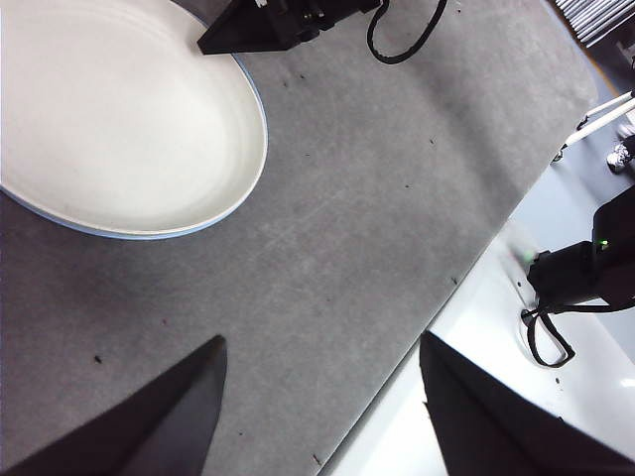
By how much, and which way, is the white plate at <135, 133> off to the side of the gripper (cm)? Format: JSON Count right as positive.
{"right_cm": -13.1}
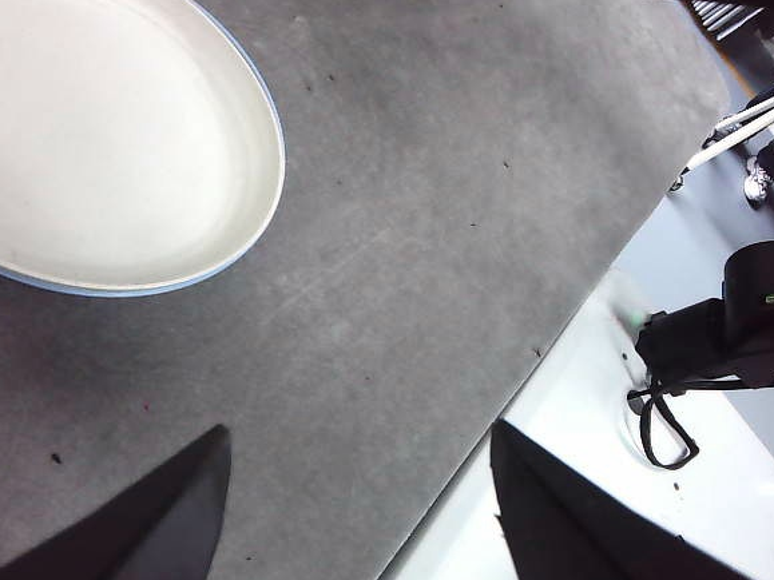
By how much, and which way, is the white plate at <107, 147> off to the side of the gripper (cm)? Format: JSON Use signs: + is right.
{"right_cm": -13.1}
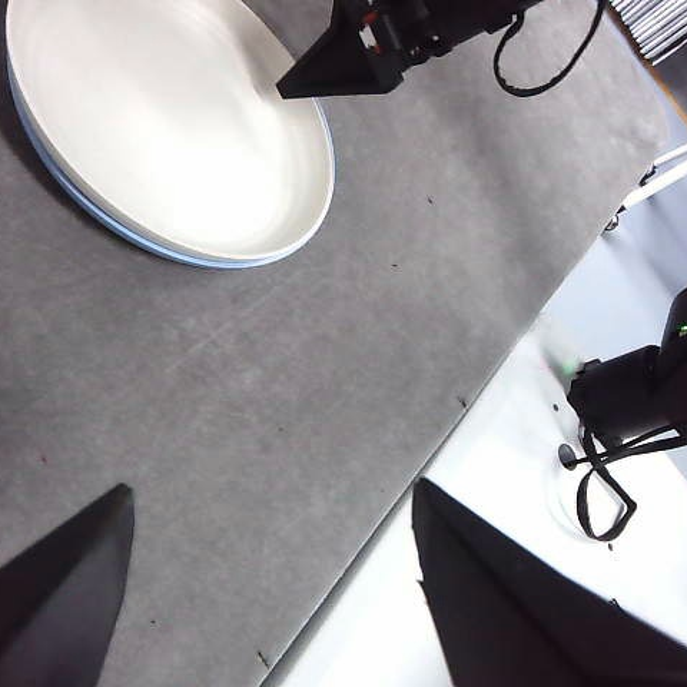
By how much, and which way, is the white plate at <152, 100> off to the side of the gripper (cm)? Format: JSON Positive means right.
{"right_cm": -7.4}
